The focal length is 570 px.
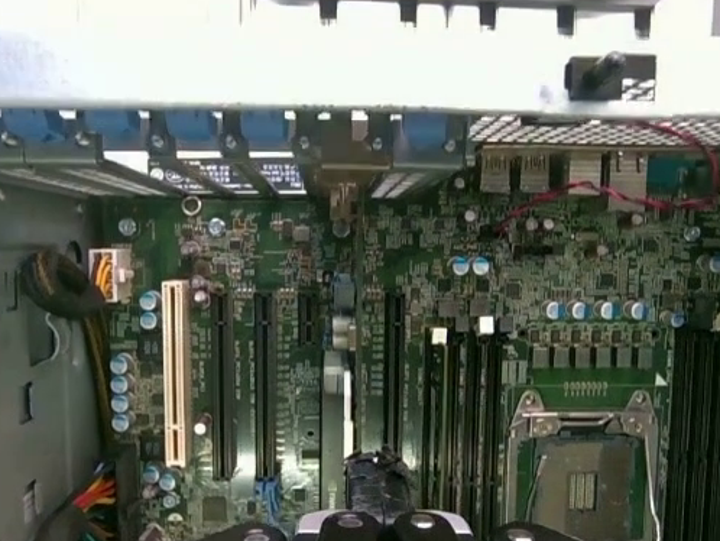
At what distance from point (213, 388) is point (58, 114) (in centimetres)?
15.2

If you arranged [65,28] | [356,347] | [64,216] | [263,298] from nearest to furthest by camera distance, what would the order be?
[65,28]
[356,347]
[64,216]
[263,298]

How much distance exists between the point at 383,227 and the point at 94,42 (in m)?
0.17

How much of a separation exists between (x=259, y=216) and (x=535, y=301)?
0.454 feet

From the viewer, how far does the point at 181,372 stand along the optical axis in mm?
257

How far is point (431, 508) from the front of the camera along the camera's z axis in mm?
274

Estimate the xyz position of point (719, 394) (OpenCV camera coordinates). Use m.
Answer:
(0.178, 0.061, 0.280)

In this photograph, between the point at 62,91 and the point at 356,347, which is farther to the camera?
the point at 356,347

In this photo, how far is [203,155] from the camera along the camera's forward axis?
0.16 metres

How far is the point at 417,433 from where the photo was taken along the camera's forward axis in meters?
0.27

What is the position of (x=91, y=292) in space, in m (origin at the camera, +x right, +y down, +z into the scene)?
(-0.107, 0.009, 0.223)

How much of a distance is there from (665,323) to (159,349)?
0.24 metres

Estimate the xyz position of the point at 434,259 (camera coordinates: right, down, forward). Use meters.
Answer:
(0.035, -0.005, 0.273)

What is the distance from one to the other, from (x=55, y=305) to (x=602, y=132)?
0.694ft

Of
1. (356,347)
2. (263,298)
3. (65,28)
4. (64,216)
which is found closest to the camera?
(65,28)

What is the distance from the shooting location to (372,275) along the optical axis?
0.27 metres

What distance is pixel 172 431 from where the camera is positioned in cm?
25.7

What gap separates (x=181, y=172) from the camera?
0.19 meters

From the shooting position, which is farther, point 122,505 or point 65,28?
point 122,505

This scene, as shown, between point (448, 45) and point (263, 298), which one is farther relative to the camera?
point (263, 298)

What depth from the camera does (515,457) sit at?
0.28 metres

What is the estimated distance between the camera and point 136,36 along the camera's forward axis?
0.385 feet

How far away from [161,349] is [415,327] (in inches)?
4.77
